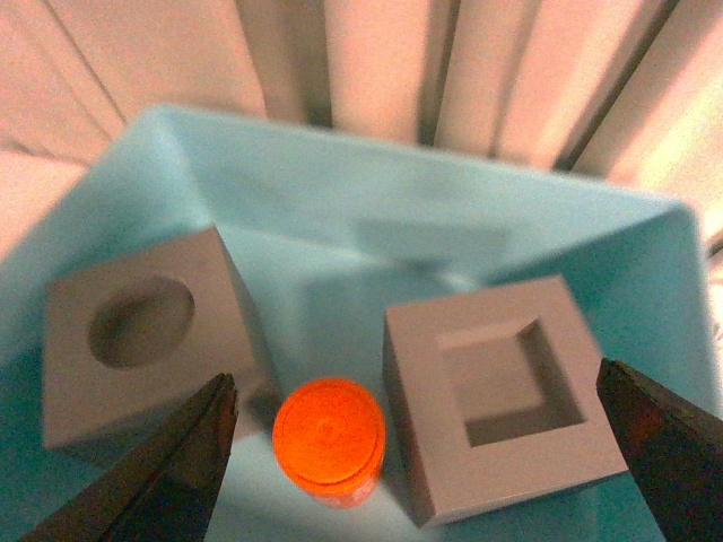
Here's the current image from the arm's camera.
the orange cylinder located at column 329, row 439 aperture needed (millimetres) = 46
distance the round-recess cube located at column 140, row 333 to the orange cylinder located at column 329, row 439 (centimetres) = 11.1
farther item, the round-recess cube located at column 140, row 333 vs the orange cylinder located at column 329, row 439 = round-recess cube
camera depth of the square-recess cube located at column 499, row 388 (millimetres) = 196
